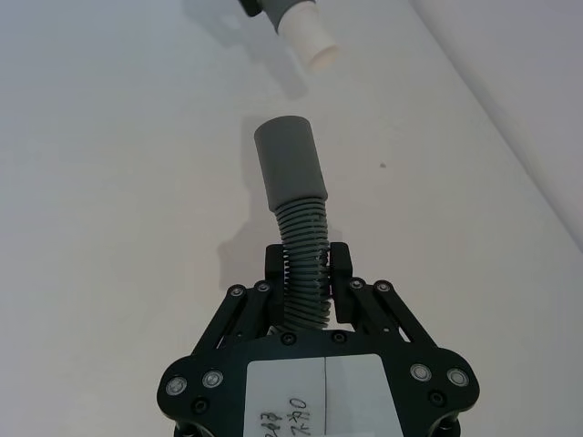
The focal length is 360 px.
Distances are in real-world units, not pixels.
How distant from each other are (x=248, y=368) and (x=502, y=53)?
404 mm

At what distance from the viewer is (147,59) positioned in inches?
10.18

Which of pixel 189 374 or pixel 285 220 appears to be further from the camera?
pixel 285 220

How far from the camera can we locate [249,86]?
10.65 inches

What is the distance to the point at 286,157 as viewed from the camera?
17.2cm

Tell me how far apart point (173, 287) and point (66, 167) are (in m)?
0.106

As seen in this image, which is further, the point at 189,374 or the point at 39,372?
the point at 39,372

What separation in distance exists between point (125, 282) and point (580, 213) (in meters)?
0.406

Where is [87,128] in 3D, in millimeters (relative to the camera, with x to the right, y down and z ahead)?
(-137, -61, 242)

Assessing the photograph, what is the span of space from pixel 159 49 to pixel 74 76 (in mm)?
62

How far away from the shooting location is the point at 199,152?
25.5 centimetres

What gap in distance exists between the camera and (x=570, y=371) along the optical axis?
302 millimetres

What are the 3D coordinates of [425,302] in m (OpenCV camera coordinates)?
(0.115, 0.071, 0.300)

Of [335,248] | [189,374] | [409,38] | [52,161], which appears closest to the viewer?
[189,374]

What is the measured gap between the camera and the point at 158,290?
22.7 centimetres

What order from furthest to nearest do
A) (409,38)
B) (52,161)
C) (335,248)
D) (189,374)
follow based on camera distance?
(409,38) > (52,161) > (335,248) > (189,374)

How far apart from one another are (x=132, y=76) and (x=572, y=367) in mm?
424

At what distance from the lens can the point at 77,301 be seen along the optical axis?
21.5 centimetres

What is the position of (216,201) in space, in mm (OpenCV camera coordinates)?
(-50, -12, 249)

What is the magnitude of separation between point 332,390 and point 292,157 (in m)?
0.106

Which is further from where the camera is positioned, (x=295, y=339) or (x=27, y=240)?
(x=27, y=240)

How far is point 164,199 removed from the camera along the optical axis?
0.244 m

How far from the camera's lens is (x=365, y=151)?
31.7 cm
